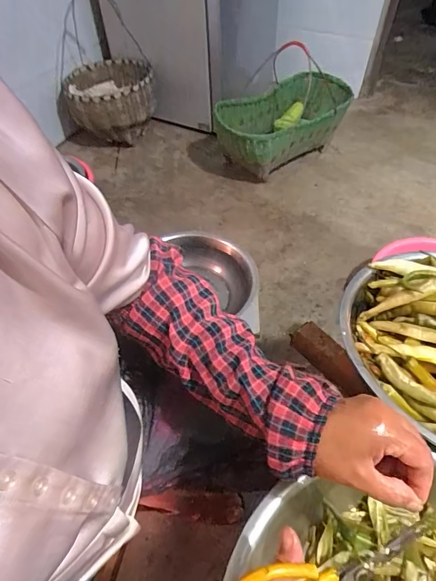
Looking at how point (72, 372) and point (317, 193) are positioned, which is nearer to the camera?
point (72, 372)

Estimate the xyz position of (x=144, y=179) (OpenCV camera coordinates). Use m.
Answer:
(-0.284, -0.431, 1.504)

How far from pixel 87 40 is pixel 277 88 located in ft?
2.567

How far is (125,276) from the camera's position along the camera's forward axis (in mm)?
356

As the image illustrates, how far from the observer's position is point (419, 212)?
1.381 meters

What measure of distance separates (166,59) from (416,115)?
122.8 centimetres

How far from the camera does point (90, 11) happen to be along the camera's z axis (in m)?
1.455

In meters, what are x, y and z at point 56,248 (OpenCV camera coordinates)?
(-0.109, -0.028, 0.261)

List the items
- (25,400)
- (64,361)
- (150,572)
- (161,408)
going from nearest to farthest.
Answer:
(25,400), (64,361), (161,408), (150,572)

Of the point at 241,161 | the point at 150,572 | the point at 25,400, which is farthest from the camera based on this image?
the point at 241,161

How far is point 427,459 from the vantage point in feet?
0.995

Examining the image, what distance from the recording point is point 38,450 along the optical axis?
0.254 m

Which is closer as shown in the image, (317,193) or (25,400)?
(25,400)

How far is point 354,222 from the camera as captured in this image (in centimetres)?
133.5

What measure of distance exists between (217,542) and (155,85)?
1.594 m

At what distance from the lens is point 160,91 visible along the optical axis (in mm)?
1590

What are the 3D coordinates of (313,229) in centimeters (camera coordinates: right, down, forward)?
(33.2, -21.2, 134.5)

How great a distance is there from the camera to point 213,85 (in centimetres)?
148.5

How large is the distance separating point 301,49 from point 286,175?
1.387 feet

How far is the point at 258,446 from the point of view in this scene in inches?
18.11

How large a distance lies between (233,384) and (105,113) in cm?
144.7

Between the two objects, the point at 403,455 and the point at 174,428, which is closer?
the point at 403,455

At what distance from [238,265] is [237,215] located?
53.0cm
